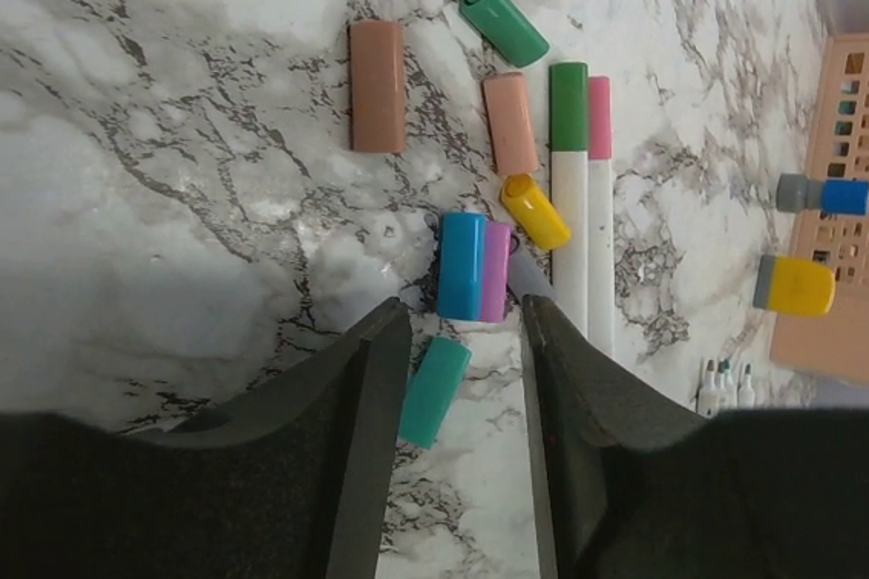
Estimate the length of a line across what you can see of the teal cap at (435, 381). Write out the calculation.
Real span ≈ 3.1 cm
Opposite edges: (407, 442), (455, 339)
Span in the image = √((455 - 407)² + (442 - 339)²) = 114 px
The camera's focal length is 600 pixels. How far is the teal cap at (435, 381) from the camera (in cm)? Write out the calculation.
Depth = focal length · real span / span in the image = 600 · 3.1 / 114 = 16.3 cm
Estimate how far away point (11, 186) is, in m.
0.09
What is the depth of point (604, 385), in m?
0.09
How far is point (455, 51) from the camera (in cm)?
17.0
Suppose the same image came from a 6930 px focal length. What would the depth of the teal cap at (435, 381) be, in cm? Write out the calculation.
Depth = focal length · real span / span in the image = 6930 · 3.1 / 114 = 188.4 cm
